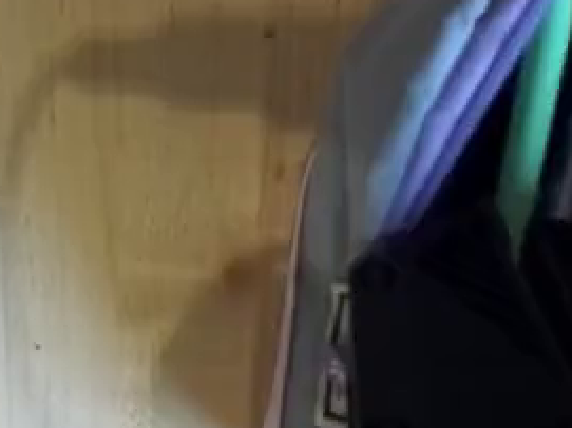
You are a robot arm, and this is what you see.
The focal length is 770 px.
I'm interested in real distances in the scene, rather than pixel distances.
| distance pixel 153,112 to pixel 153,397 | 9.3 centimetres |
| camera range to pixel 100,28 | 25.2 centimetres |
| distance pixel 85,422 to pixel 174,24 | 13.4 centimetres |
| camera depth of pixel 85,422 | 26.0 centimetres |
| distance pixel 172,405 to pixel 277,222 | 7.0 centimetres |
